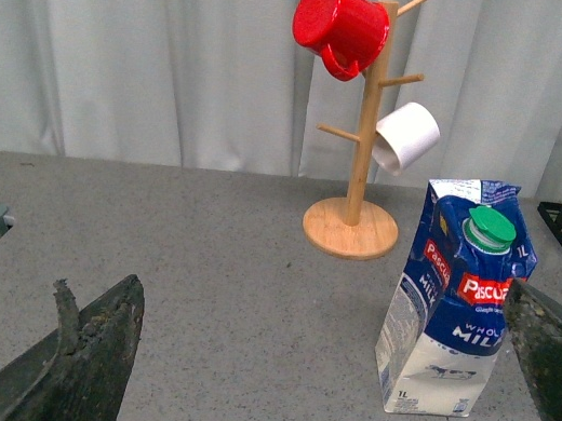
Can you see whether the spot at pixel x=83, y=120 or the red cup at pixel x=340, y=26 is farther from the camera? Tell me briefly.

The spot at pixel x=83, y=120, by depth.

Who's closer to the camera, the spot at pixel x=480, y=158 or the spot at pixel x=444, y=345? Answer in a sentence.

The spot at pixel x=444, y=345 is nearer the lens.

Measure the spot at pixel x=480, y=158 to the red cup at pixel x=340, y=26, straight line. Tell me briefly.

Just about 0.388m.

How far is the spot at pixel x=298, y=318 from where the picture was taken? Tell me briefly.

0.462m from the camera.

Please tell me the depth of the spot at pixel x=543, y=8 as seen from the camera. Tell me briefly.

0.556m, roughly.

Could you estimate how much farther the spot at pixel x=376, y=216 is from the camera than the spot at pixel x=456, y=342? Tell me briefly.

Roughly 0.316m farther from the camera.

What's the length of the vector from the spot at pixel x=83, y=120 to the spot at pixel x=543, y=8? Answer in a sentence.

My estimate is 0.685m.

